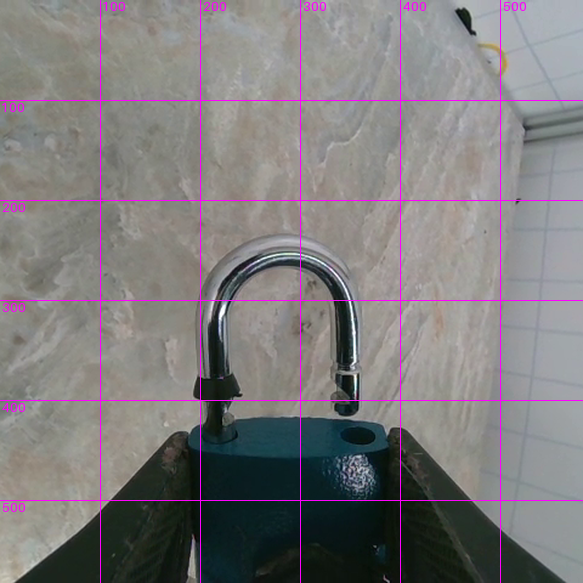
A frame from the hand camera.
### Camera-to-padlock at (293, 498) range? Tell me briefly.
7.9 cm.

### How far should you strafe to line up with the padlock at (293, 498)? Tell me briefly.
Around 0.1 cm right.

